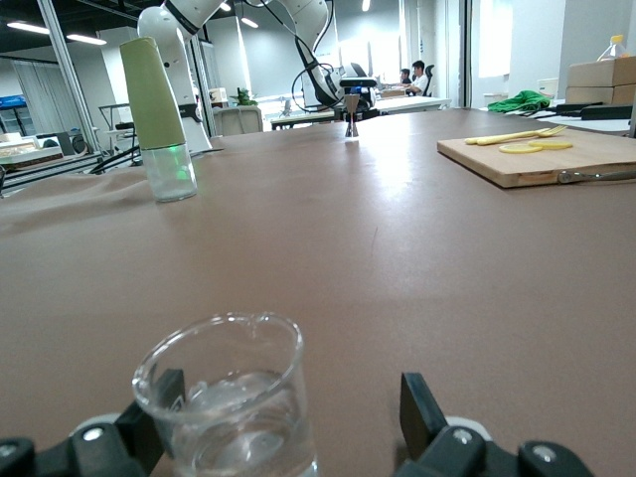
Depth to point (525,227), please. Answer in cm. 33.0 centimeters
Point to any cup, then give the depth in cm. (228,408), 11.7 centimeters
